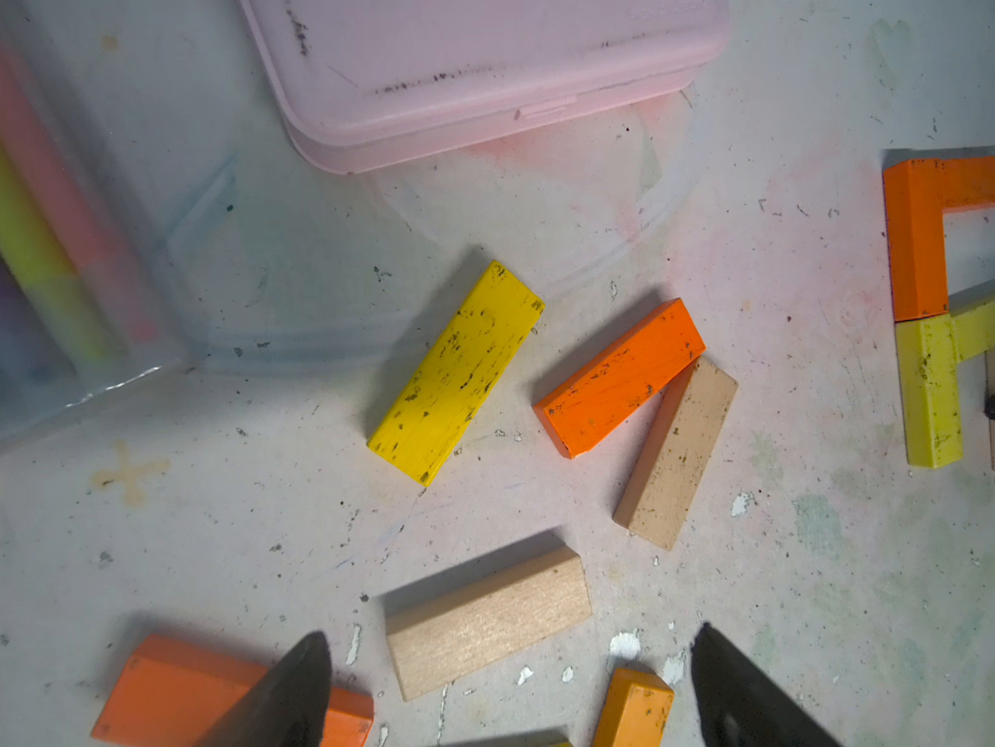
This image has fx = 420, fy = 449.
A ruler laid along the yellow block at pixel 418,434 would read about 8.7 cm.
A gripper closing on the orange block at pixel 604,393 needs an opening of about 3.1 cm.
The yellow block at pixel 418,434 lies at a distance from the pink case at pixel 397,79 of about 12.0 cm.
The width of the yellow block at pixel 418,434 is 2.9 cm.
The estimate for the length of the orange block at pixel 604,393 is 9.0 cm.
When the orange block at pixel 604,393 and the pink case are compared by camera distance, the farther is the orange block.
